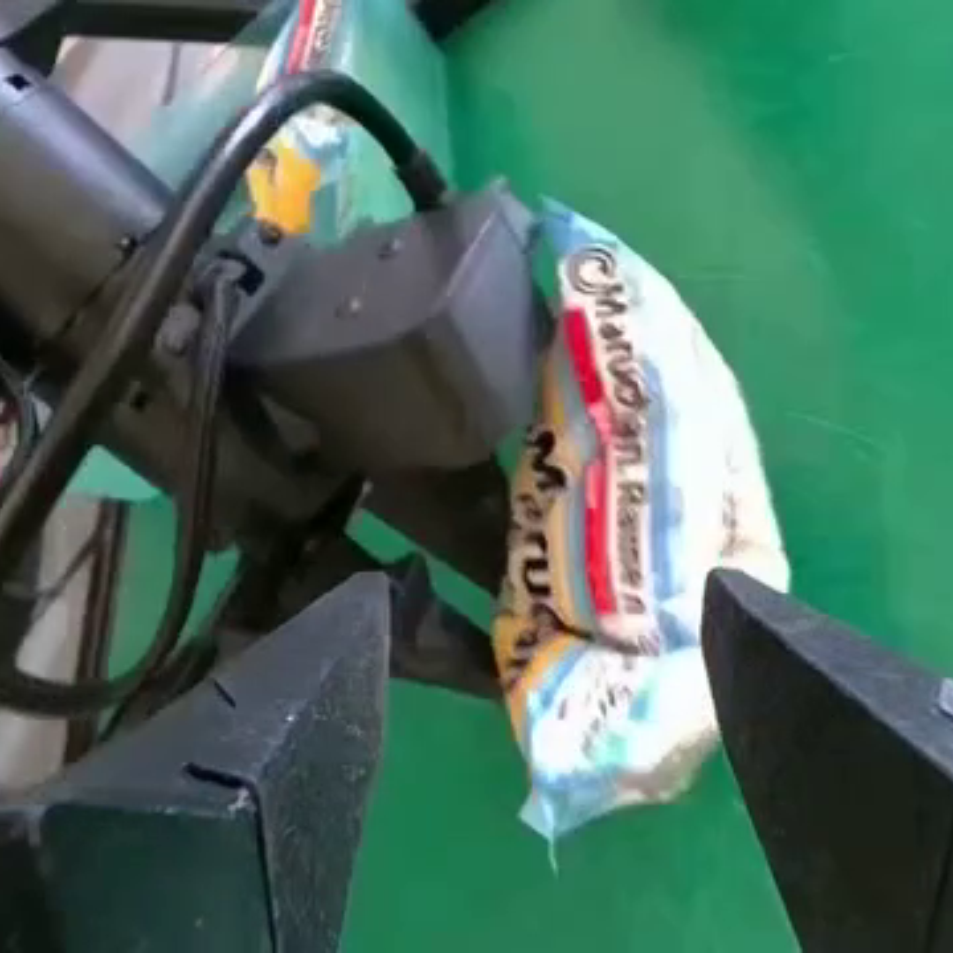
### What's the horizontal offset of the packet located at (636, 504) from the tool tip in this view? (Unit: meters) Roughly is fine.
right: 0.02 meters

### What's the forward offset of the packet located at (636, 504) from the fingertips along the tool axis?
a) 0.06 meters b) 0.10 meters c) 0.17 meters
a

